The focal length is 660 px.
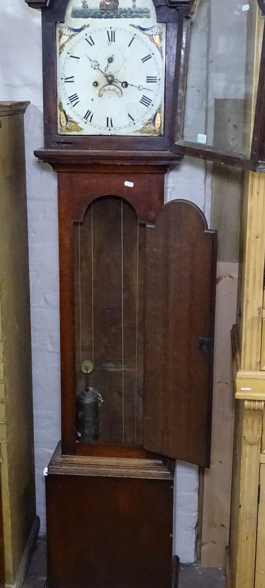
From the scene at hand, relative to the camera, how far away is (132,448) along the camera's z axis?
2.18 m

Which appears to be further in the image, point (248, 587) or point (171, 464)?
point (171, 464)

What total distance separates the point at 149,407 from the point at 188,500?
1.71 ft

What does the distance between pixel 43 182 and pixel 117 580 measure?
53.1 inches

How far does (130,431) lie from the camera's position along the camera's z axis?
2293 mm

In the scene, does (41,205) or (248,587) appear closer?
(248,587)

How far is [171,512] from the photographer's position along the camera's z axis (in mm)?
2139

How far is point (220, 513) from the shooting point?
2.39 meters

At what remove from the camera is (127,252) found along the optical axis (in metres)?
2.15

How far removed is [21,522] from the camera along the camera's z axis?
90.7 inches

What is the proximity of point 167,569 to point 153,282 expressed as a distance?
3.08 feet

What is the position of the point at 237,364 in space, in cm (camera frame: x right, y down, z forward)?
(28, 19, 179)

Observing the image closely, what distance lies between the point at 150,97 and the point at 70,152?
288 mm

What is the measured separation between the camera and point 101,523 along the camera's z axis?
2181mm

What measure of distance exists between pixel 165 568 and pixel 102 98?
4.93 ft

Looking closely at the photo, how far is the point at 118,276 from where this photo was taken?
2174 millimetres

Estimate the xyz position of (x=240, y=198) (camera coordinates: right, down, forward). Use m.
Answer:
(0.35, -0.31, 2.13)

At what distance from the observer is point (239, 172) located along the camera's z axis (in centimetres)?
208

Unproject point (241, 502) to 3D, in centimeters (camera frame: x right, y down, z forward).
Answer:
(30, 57, 182)

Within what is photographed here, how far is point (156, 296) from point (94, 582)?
98 centimetres
